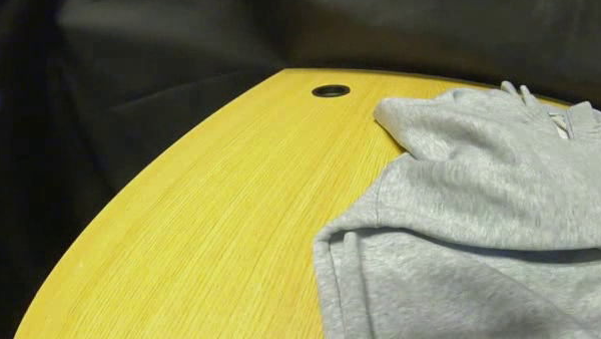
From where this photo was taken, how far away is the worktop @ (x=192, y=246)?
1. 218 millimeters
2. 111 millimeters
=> 1.
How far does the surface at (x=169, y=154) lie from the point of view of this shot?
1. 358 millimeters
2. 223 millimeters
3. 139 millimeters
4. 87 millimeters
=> 1.
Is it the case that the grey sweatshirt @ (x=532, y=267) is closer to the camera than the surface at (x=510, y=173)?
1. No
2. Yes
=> 2.
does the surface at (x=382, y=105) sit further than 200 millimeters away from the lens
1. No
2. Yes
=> 2.
